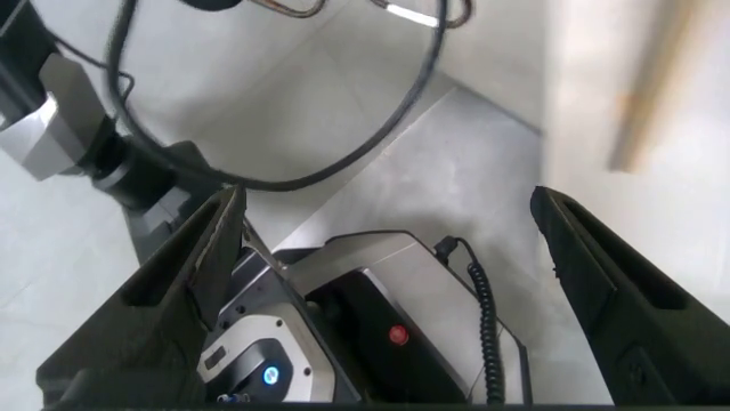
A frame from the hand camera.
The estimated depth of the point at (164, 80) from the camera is 603 millimeters.
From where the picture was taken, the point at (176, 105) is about 639 millimeters away.
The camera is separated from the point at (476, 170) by 862 millimeters.
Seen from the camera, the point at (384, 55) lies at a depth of 796 millimeters.
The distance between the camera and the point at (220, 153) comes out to 744 millimeters.
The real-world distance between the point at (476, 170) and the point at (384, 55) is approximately 329 millimeters.
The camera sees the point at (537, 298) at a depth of 715 millimeters.
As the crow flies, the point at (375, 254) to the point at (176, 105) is 446 millimeters.
